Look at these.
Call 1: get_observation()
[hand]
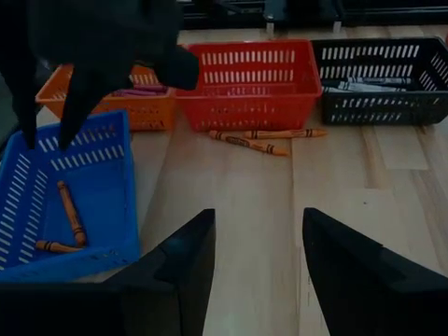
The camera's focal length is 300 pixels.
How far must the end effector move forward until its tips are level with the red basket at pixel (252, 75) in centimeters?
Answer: Only counting the approach direction, the red basket at pixel (252, 75) is forward of the fingertip plane by 31.8 centimetres.
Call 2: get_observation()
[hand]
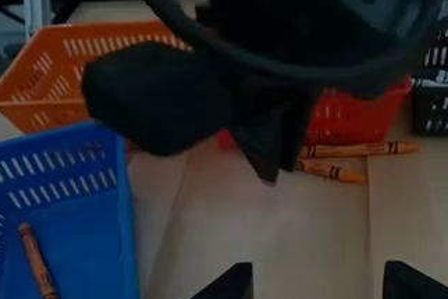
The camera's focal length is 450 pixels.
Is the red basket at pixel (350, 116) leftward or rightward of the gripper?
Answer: In the photo, the red basket at pixel (350, 116) is found to the right of the gripper.
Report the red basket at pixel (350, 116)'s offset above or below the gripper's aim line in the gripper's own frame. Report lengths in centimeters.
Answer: According to the wrist camera, the red basket at pixel (350, 116) sits relative to the claw's center line at 0.1 centimetres up.
